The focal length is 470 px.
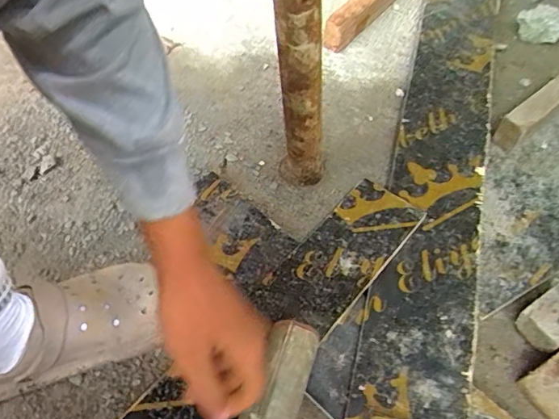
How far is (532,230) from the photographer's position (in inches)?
23.29

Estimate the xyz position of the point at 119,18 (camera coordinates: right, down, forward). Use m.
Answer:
(-0.098, -0.117, 0.288)

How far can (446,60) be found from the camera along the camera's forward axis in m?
0.776

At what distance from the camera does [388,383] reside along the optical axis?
1.535 ft

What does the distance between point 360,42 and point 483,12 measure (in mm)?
225

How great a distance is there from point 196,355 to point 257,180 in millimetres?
363

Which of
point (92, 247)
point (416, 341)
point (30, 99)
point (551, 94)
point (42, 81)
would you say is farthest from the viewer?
point (30, 99)

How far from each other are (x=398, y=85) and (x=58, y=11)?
1.962ft

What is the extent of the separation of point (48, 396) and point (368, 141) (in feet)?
1.724

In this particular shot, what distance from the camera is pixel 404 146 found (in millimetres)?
670

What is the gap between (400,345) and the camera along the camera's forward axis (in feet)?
1.614

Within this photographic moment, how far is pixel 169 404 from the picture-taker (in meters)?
0.453

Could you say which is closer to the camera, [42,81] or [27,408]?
[42,81]

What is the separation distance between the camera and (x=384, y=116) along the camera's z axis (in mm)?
730

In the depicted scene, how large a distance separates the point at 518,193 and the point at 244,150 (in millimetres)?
381

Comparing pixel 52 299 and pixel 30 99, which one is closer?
pixel 52 299

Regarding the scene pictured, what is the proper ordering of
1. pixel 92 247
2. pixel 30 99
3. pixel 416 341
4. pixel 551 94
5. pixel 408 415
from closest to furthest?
pixel 408 415 < pixel 416 341 < pixel 92 247 < pixel 551 94 < pixel 30 99

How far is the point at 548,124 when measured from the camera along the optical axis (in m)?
0.683

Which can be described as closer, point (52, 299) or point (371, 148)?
point (52, 299)

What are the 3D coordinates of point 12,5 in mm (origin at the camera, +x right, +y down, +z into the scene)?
(-154, -118, 273)

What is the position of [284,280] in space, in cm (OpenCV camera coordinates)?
(0.6, 8.2, 53.5)

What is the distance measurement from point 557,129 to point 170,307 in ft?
2.047

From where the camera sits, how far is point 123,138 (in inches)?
12.07
